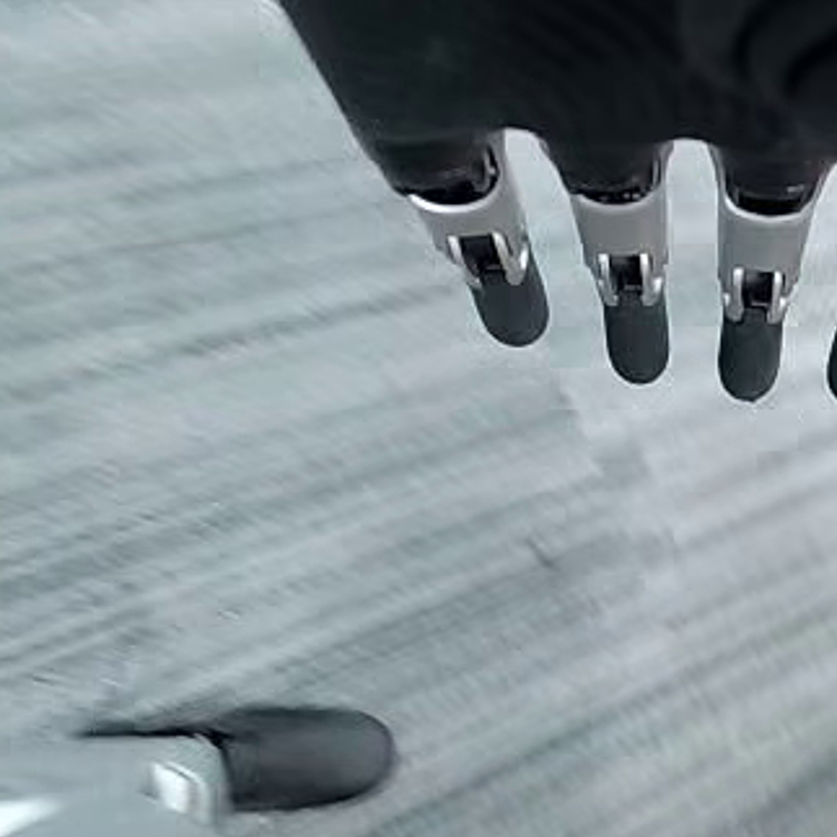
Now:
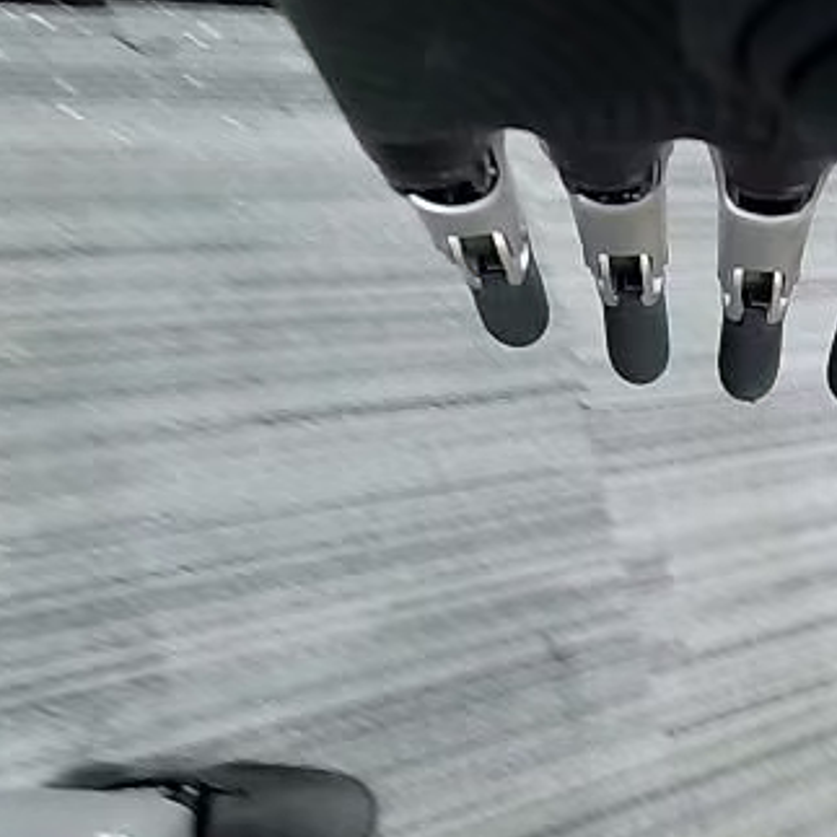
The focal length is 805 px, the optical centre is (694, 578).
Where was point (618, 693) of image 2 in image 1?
[612, 593]
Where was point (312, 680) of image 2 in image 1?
[299, 617]
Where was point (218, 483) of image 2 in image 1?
[159, 424]
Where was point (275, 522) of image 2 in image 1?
[228, 459]
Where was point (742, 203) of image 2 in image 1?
on the gripper
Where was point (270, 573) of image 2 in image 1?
[234, 514]
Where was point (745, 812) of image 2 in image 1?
[756, 691]
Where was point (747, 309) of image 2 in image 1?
on the gripper
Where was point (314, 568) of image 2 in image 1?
[279, 503]
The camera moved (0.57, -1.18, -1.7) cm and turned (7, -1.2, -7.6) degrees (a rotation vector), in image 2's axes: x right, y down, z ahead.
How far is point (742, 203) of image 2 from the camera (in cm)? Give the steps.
Match in image 1: it moves with the camera, so can't triangulate
Depth by eye ~ 13.7 cm
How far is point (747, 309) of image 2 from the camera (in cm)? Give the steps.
Match in image 1: it moves with the camera, so can't triangulate
Depth by eye ~ 16.7 cm
